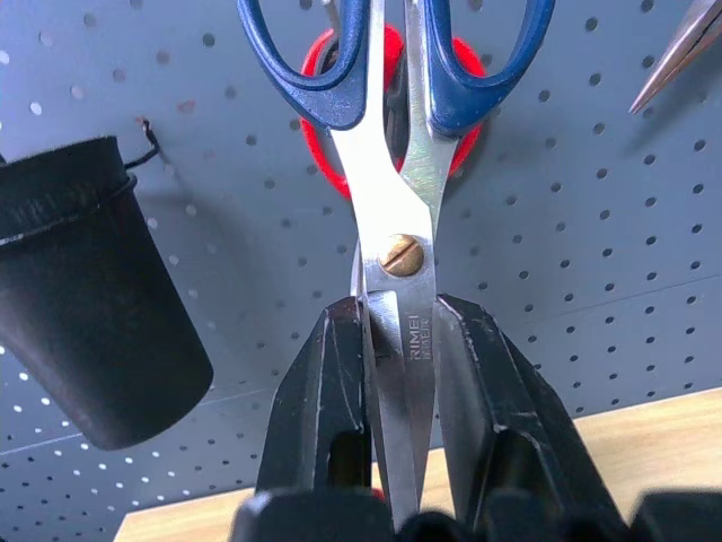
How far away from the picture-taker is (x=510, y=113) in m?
0.215

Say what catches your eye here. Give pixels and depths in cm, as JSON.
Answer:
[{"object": "blue-handled scissors", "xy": [390, 168], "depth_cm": 9.5}]

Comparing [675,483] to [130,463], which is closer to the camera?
[675,483]

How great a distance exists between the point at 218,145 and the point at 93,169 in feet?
0.236

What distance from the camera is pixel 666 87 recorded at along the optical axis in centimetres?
20.9

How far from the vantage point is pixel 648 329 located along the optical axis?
0.914 ft

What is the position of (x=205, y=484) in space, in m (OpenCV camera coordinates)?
(-0.127, 0.173, 0.359)

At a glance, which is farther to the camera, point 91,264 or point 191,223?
point 191,223

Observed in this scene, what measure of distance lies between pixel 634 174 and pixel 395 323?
0.650ft

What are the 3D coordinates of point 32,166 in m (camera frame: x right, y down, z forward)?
(-0.107, -0.035, 0.142)

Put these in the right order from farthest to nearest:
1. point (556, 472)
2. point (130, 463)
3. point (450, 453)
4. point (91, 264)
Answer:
point (130, 463)
point (91, 264)
point (450, 453)
point (556, 472)

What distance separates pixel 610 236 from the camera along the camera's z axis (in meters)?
0.247

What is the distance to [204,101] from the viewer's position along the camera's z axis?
214mm

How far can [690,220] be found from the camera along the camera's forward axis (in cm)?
24.2

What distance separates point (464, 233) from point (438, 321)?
159mm

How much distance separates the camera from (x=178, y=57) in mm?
205

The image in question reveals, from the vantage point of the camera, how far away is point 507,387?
0.071 meters
